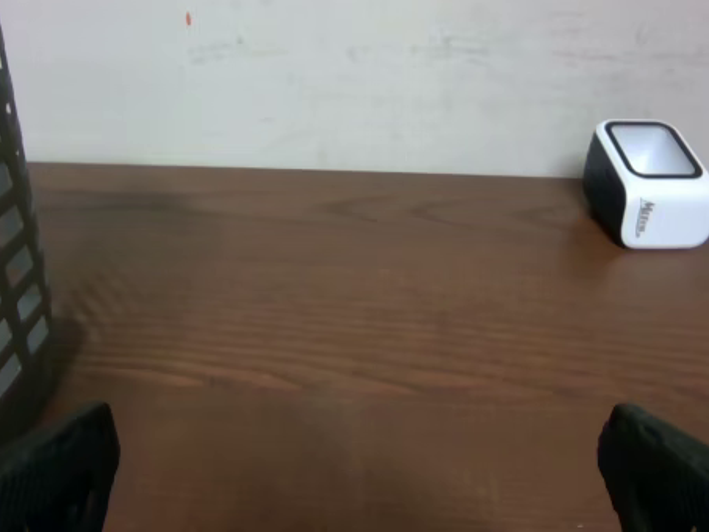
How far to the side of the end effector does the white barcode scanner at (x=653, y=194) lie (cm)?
right: 26.5 centimeters

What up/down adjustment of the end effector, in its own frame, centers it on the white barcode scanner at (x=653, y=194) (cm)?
down: 8.1 centimeters

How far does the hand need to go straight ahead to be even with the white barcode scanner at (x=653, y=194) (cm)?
around 35.3 centimeters

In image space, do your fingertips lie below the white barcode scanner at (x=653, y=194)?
yes

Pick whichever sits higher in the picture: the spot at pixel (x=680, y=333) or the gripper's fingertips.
the spot at pixel (x=680, y=333)

